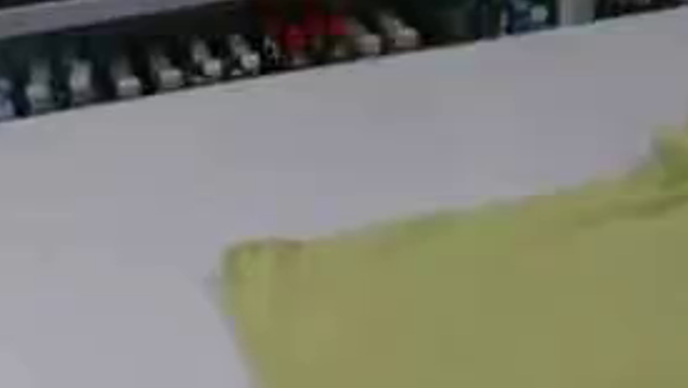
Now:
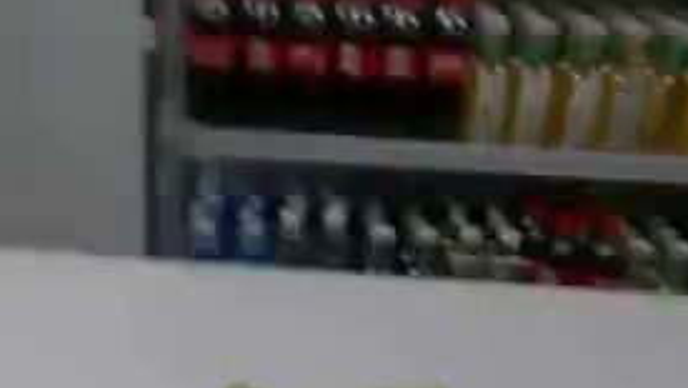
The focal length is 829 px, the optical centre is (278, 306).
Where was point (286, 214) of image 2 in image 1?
[33, 89]
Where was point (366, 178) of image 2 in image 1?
[104, 38]
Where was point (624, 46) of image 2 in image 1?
out of view
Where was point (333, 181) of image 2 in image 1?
[74, 48]
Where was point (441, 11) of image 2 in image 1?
out of view
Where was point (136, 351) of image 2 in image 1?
out of view
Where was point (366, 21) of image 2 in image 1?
out of view
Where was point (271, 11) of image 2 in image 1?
out of view
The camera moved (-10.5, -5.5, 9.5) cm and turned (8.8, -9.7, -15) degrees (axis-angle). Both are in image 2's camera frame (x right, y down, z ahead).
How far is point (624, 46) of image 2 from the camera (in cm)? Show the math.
Same point in image 1: out of view, so can't triangulate
Estimated depth: about 125.5 cm
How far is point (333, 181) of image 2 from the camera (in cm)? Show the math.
Same point in image 1: (74, 48)
Lens distortion: small
Without the rotation = (74, 48) rotated by (-8.8, 9.7, 15) degrees = (275, 162)
Shift in x = 275 - 333 = -58 px
Pixels from centre = 275 - 278 = -3 px
Depth = (focal length * move right - pixels from centre * move ahead) / shift = (829 * (-10.5) - (-3) * 9.5) / (-58) = (-8704.5 - (-28.5)) / (-58) = -8676 / (-58) = 149.6 cm
